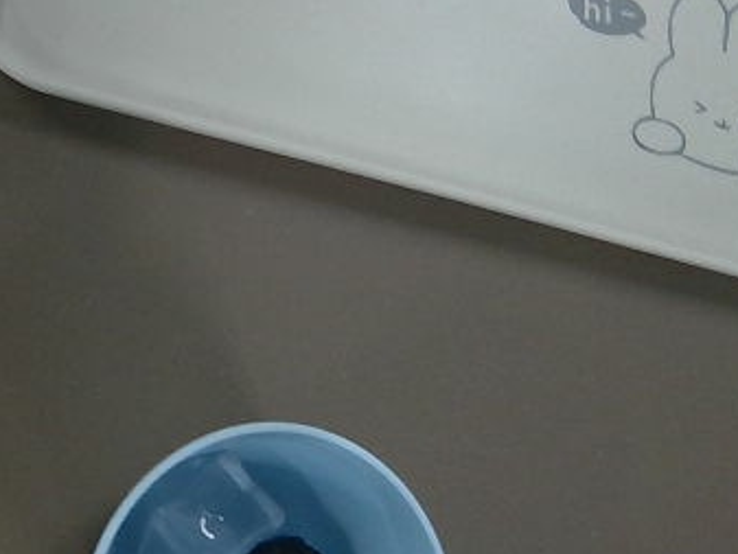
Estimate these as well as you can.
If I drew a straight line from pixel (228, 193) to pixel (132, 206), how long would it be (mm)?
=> Straight line: 28 millimeters.
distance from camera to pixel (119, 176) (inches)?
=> About 11.3 inches.
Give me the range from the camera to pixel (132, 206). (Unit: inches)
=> That's 11.3 inches.
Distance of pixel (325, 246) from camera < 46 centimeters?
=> Yes
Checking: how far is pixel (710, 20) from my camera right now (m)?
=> It's 0.355 meters away.
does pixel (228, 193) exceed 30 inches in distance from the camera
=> No
